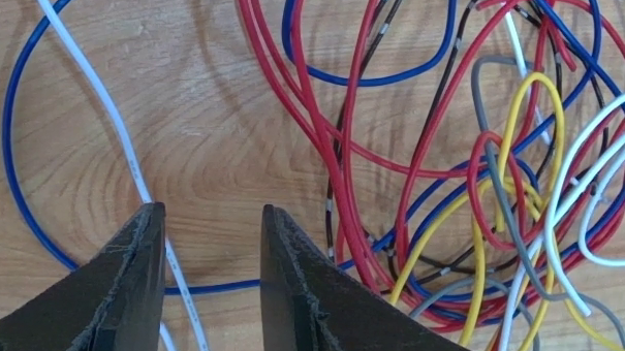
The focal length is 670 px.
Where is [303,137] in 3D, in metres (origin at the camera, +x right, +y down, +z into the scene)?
(-0.003, -0.010, 0.176)

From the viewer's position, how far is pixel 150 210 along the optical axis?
137 mm

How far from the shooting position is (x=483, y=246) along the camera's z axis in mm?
206

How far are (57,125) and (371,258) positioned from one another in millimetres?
89

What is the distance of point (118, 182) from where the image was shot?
0.156m

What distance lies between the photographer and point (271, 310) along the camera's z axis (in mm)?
116

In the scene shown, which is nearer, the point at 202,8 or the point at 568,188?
the point at 202,8

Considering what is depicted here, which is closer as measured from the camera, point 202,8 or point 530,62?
point 202,8

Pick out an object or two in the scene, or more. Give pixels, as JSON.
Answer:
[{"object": "cables", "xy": [537, 85]}]

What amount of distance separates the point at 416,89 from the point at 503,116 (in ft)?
0.104

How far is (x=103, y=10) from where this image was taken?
0.144 meters

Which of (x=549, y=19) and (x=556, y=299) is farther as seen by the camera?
(x=556, y=299)

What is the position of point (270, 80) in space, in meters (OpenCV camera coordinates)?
(-0.011, -0.024, 0.166)

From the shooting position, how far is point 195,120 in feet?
0.529

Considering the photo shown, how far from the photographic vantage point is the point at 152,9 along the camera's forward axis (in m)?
0.149

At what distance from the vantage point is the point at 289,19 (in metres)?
0.157
